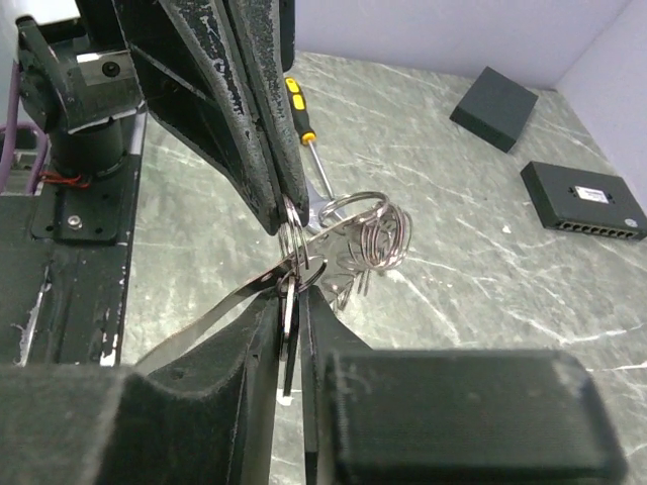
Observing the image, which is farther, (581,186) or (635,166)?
(635,166)

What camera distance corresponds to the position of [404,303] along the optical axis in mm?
446

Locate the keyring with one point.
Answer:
[367,231]

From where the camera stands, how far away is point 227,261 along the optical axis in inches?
16.45

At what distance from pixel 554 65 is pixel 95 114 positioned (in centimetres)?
78.8

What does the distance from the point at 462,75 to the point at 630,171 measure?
31.0 centimetres

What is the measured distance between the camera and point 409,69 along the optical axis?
718 millimetres

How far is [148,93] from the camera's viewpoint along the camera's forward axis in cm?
15.2

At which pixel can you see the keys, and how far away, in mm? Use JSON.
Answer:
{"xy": [317, 266], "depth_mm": 135}

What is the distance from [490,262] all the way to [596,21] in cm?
52.3

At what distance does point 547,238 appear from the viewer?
1.852ft

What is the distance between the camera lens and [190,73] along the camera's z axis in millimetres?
130

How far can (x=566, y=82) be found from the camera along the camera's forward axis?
2.673ft

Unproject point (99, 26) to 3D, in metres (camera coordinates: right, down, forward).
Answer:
(-0.161, -0.155, 0.306)

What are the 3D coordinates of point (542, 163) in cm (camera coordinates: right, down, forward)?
(30.5, -11.0, 61.8)

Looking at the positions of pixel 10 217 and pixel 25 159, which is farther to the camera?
pixel 25 159

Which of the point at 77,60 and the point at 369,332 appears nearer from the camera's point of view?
the point at 77,60

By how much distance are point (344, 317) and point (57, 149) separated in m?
0.303

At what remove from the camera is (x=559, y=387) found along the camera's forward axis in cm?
3.3
